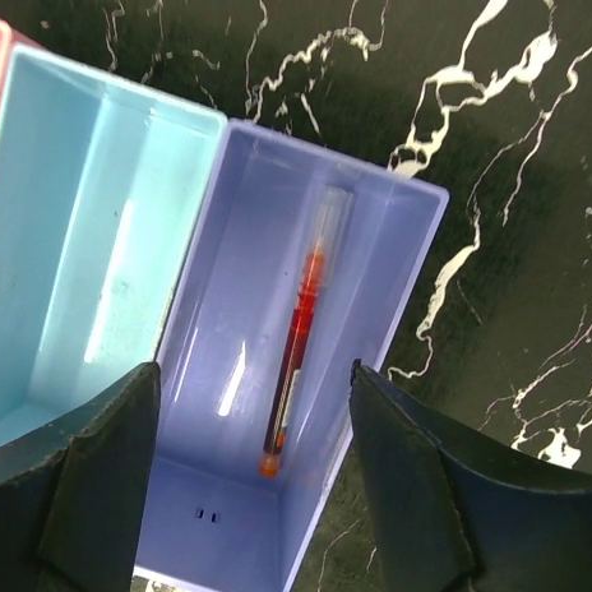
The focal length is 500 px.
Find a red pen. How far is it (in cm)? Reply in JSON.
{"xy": [331, 220], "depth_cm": 22.5}
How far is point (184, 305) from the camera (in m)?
0.190
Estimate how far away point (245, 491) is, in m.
0.250
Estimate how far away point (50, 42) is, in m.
0.227
